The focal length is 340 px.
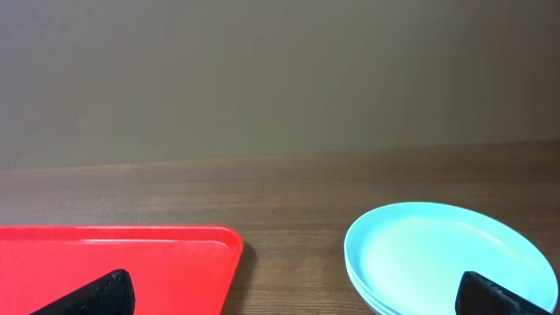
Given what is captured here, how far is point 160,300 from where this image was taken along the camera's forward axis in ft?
1.097

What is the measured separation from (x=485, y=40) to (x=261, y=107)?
0.371m

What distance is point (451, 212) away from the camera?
0.382 meters

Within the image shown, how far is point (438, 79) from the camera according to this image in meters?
0.535

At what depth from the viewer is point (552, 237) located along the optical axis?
35.1 cm

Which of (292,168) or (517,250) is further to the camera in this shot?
(292,168)

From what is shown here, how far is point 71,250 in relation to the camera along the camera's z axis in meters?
0.428

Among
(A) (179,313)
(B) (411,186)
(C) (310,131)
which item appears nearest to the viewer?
(A) (179,313)

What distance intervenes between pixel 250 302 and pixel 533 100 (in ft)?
1.775

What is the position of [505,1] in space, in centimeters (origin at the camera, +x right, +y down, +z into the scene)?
(33.0, -22.8, 47.8)

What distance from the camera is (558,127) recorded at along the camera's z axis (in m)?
0.542

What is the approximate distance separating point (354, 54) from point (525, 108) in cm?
29.8

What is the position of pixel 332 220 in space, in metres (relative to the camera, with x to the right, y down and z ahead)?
(0.068, 0.081, 0.425)

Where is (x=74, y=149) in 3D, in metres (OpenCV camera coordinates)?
(-0.402, -0.016, 0.674)

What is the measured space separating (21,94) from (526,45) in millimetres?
865

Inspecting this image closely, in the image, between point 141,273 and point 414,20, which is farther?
point 414,20

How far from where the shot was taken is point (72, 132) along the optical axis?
2.162 feet

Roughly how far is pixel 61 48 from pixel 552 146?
847 mm

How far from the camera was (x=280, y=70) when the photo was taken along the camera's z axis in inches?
22.07

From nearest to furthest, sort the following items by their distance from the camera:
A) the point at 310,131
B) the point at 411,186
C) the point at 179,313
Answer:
the point at 179,313 < the point at 411,186 < the point at 310,131

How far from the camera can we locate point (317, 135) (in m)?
0.602

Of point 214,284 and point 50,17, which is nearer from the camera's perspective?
point 214,284

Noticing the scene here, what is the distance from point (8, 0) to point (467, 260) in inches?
29.92
